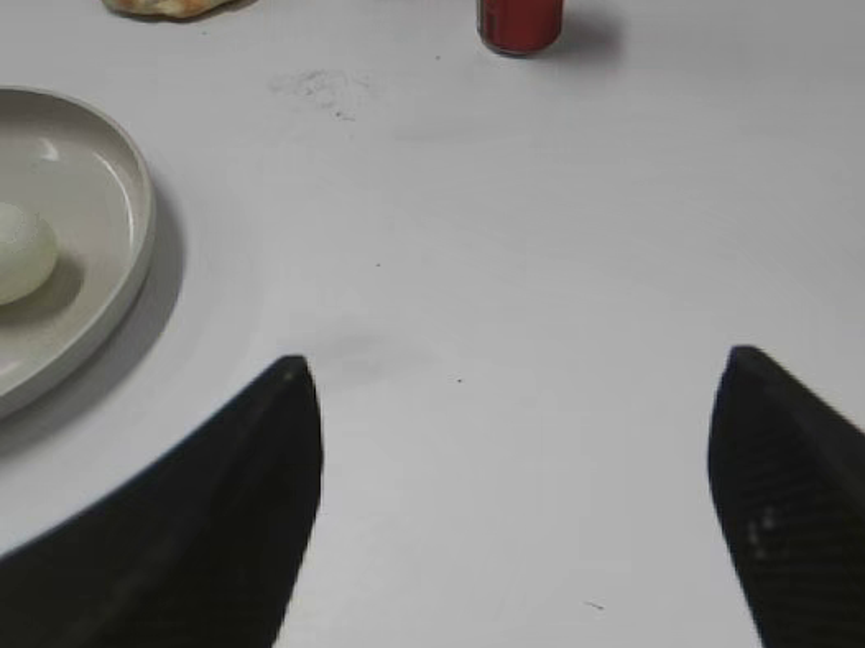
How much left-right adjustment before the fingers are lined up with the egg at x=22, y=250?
Left 22.9 centimeters.
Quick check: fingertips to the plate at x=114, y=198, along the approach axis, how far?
31.3 centimeters.
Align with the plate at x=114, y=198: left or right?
Left.
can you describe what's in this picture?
a pale, rounded object that looks like an egg sits in a light round dish at the left edge of a white surface. at the top there's the bottom of a red can and part of something browned that looks like bread. two dark gripper fingers reach in from the bottom corners.
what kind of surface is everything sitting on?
a plain white tabletop with a few smudges
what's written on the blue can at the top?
the can is red, not blue, and no writing is readable on the part that shows.
